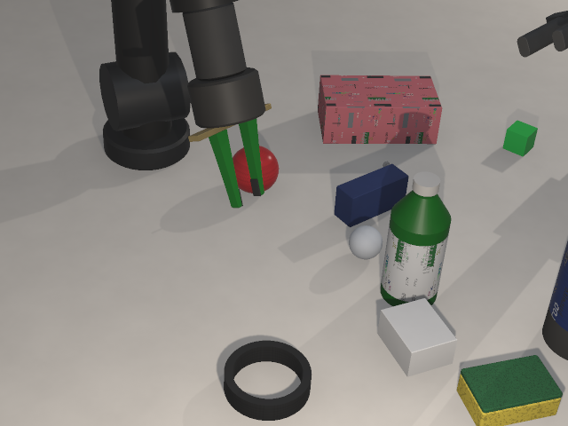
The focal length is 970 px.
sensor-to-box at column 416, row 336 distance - 108 centimeters
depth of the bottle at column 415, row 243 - 110 centimeters
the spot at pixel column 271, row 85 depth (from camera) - 157 centimeters
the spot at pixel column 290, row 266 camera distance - 122 centimeters
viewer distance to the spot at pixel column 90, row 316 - 113 centimeters
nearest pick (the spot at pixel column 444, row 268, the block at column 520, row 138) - the spot at pixel column 444, row 268
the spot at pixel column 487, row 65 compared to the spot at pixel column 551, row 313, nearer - the spot at pixel column 551, row 313
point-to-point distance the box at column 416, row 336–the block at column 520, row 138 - 47 centimeters
